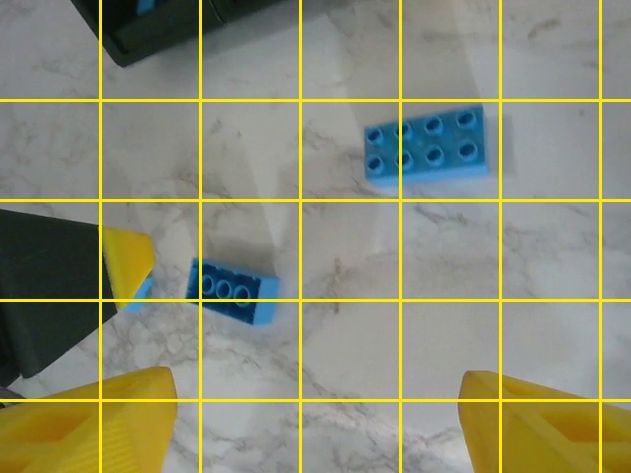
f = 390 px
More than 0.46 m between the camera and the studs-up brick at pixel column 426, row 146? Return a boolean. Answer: false
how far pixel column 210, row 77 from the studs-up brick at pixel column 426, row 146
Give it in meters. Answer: 0.201
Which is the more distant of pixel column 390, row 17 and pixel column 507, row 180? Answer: pixel column 390, row 17
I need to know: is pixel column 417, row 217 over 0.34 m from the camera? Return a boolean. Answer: false
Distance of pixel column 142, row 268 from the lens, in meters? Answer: 0.170
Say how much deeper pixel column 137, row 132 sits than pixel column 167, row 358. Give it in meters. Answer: 0.048
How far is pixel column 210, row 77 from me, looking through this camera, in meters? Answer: 0.315
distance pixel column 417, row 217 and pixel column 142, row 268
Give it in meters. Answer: 0.146
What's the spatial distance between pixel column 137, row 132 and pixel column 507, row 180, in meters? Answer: 0.313
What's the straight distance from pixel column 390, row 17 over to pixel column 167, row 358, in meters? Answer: 0.294
